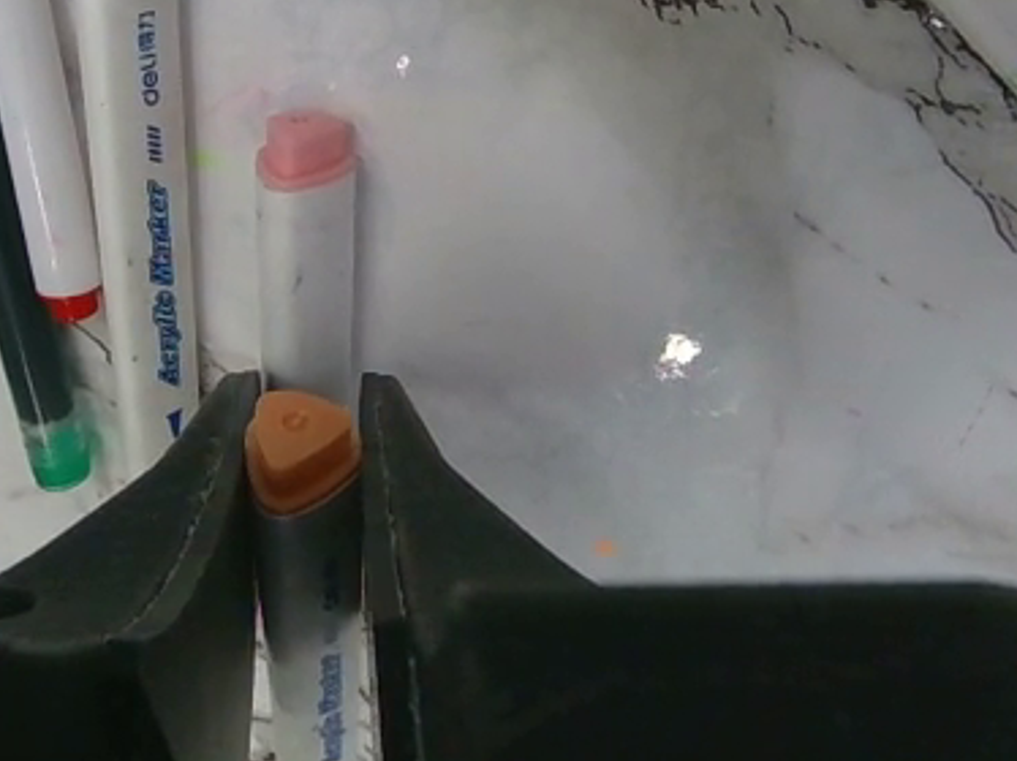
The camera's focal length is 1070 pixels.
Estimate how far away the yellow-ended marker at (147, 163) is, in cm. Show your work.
Real size ≈ 1.3 cm
Edge pixels: (91, 167), (188, 161)
Apparent size = √((188 − 91)² + (167 − 161)²) = 97 px
Depth = focal length × real size / apparent size = 1070 × 1.3 / 97 = 14.3 cm
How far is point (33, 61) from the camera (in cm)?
14.1
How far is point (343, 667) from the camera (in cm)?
14.4
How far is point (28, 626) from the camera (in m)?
0.07
